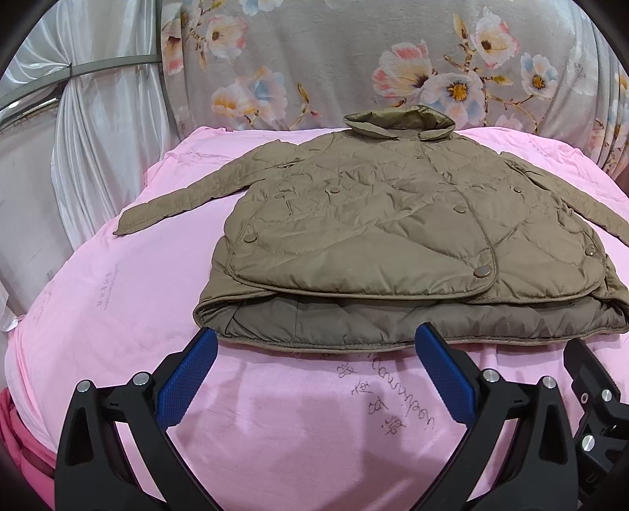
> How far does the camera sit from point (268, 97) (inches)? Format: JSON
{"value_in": 24.8}
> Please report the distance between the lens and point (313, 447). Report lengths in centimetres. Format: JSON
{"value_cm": 10.8}
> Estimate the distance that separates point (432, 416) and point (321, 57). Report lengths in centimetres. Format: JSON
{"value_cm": 76.5}
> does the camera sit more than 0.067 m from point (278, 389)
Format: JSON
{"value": true}
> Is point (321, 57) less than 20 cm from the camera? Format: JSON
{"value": false}
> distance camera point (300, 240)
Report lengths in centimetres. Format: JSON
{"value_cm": 19.9}
